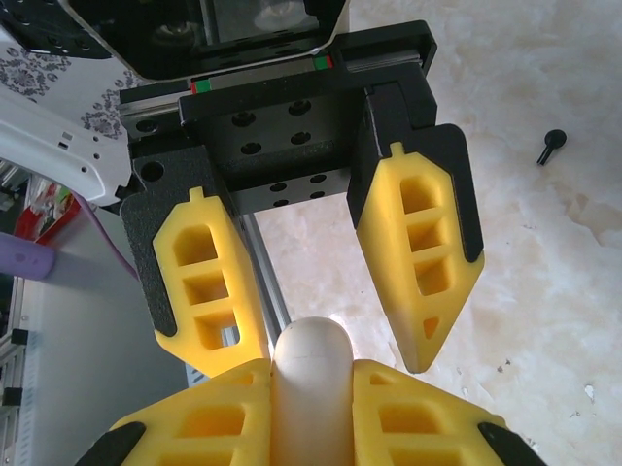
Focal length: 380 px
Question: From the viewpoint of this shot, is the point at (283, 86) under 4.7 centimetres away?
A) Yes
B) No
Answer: B)

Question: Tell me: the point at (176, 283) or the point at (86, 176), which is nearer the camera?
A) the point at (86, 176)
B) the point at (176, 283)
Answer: B)

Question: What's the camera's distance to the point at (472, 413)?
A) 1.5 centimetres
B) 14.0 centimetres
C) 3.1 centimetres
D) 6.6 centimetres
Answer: D)

